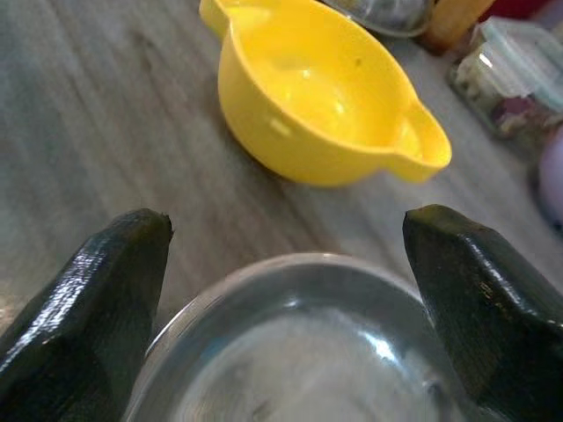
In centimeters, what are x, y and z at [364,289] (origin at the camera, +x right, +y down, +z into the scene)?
(3.5, 3.6, 14.8)

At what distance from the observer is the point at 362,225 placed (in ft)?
0.640

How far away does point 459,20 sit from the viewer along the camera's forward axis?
0.336m

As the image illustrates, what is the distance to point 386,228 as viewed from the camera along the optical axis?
0.661 ft

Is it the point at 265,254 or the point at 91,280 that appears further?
the point at 265,254

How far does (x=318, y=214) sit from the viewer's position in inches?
7.29

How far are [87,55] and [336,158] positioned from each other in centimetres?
13.2

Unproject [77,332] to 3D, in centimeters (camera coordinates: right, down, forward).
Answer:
(-3.2, 2.0, 5.6)

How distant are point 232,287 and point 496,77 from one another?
0.332m

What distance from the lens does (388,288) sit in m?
0.147

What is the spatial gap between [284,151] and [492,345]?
11.2 centimetres

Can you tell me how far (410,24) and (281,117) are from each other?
21.3cm

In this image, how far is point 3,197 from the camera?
13.0 centimetres

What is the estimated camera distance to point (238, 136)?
6.66 inches

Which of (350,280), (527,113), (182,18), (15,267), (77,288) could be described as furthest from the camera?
(527,113)

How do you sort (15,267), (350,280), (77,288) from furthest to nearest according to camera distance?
(350,280) > (15,267) > (77,288)

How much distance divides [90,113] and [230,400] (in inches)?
5.29

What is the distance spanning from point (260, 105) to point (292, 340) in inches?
3.81

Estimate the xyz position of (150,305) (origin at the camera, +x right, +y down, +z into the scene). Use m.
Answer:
(-0.030, 0.024, 0.083)

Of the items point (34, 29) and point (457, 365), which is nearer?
point (457, 365)

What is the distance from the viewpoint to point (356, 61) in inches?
8.47

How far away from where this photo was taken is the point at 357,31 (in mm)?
204

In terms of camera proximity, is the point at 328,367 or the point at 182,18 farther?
the point at 182,18
